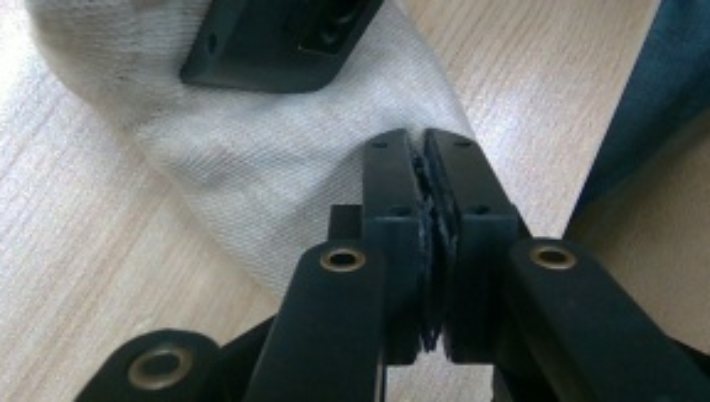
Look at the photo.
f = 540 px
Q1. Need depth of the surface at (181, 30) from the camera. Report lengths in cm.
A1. 8.8 cm

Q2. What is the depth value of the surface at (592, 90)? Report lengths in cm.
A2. 13.7 cm

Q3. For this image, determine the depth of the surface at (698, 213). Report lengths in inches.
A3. 6.1 in

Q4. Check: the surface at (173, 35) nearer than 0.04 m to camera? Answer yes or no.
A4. no

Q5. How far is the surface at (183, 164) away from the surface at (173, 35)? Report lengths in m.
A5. 0.027 m

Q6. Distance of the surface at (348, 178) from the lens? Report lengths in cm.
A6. 9.9 cm

